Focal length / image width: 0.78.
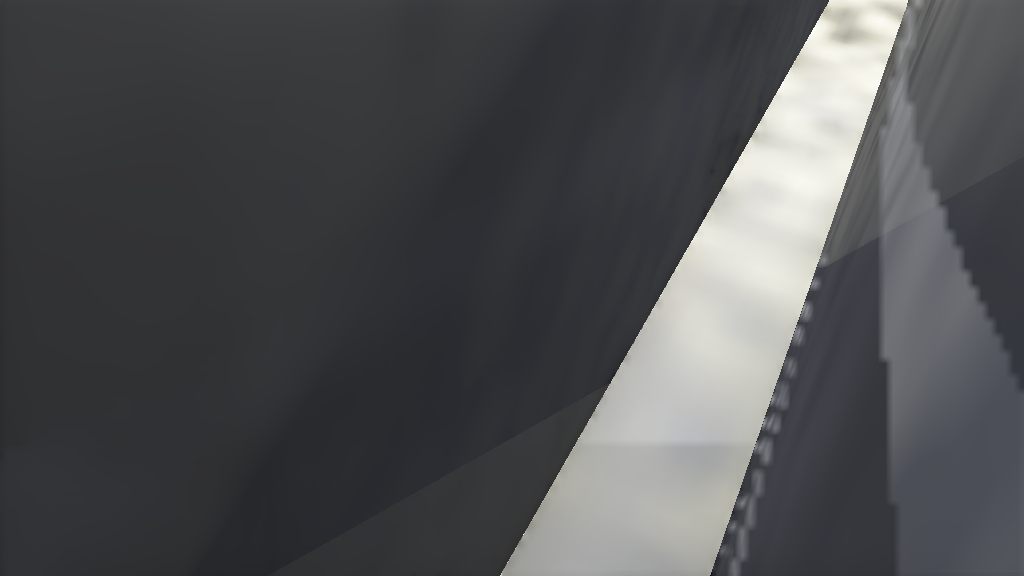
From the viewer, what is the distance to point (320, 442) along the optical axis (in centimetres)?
18.4

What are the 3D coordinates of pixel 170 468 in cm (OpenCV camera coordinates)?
(-5.8, 3.1, 13.6)

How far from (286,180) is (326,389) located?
57 millimetres

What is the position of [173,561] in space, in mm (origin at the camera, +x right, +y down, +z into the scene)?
(-62, 50, 147)

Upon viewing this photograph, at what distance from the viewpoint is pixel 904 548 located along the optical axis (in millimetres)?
74

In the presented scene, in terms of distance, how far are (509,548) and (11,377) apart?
1.166 ft

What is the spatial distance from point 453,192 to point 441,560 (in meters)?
0.171

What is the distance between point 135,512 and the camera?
0.433 feet

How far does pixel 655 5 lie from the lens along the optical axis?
0.313 meters

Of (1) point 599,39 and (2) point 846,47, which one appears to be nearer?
(1) point 599,39

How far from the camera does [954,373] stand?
0.265 ft

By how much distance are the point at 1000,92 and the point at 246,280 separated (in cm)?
12.1

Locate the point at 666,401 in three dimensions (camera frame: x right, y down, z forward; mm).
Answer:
(102, 75, 533)

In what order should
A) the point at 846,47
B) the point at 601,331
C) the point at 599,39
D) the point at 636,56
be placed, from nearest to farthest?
the point at 599,39
the point at 636,56
the point at 601,331
the point at 846,47

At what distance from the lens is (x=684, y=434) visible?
513mm

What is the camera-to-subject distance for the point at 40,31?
0.088 metres

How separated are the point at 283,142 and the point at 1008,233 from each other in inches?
4.08

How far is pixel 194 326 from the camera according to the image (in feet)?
0.423

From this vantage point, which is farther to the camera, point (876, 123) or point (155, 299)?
point (876, 123)

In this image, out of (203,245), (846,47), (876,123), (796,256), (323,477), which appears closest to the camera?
(203,245)

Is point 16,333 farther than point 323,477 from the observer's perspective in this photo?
No

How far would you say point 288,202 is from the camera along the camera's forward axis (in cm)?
14.0

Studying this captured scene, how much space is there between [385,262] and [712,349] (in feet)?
1.417
